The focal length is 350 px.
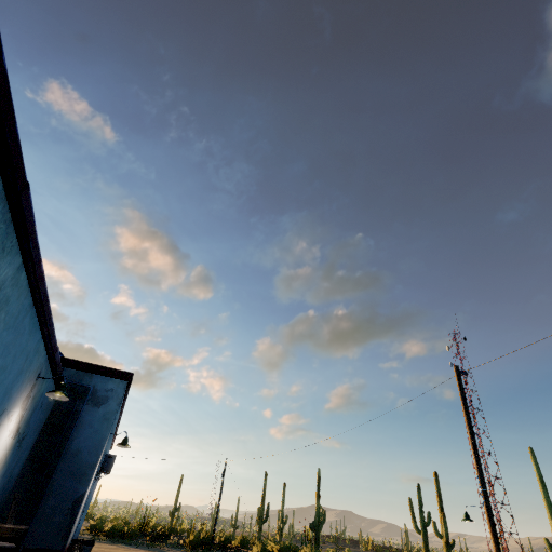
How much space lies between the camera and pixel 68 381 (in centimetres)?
1013

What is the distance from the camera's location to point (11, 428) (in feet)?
22.8

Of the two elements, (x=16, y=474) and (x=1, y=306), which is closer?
(x=1, y=306)

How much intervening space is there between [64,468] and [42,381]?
290 centimetres

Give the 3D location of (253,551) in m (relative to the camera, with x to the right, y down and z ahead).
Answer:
(-1.77, 22.94, 29.46)

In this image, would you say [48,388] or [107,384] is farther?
[107,384]

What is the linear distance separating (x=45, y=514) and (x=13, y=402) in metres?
4.09

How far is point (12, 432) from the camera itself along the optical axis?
7.10 meters

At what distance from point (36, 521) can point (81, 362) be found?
3804 millimetres

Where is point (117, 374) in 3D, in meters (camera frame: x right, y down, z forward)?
(-4.76, 2.96, 10.76)

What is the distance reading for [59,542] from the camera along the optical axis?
8.49 metres

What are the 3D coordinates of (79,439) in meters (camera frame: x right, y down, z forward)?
(-5.25, 4.38, 9.65)

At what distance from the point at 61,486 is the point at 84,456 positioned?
2.49 feet

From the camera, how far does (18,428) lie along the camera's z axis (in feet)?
24.4

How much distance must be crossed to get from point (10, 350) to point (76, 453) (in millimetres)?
5440

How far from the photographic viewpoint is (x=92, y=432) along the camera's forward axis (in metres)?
9.83

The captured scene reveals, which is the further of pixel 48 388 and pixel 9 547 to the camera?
pixel 48 388

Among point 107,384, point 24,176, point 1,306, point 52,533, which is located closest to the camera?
point 24,176

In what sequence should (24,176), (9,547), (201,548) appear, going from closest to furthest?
(24,176), (9,547), (201,548)

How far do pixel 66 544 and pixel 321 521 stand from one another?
1601 inches

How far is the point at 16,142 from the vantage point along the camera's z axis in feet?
11.5

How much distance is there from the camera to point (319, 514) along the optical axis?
4167 cm

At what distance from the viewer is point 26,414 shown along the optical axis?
760 centimetres
